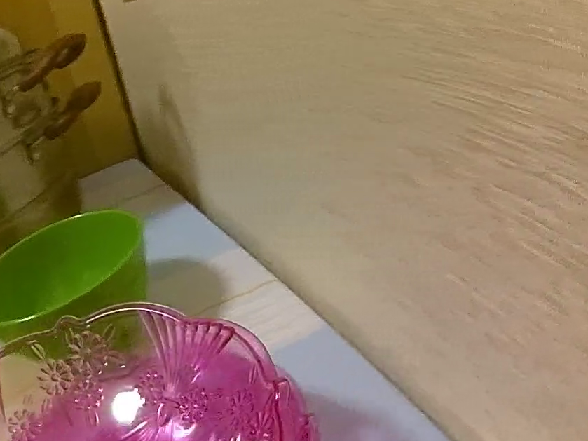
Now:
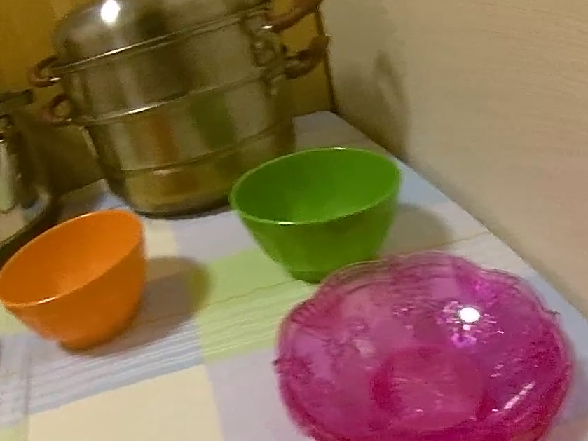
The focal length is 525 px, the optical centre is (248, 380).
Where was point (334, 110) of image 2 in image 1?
[140, 156]
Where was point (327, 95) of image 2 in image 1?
[132, 140]
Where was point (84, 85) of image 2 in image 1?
out of view
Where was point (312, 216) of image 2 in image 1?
[73, 295]
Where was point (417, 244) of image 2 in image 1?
[187, 309]
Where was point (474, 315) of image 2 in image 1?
hidden
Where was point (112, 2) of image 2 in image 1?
out of view
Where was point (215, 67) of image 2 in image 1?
out of view
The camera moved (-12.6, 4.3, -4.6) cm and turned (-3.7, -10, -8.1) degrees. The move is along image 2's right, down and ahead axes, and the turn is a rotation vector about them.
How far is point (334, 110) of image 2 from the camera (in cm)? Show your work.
Same point in image 1: (140, 156)
Lens distortion: too large to triangulate
Estimated depth ≈ 79.4 cm
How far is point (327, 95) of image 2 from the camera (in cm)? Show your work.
Same point in image 1: (132, 140)
Lens distortion: too large to triangulate
Estimated depth ≈ 78.2 cm
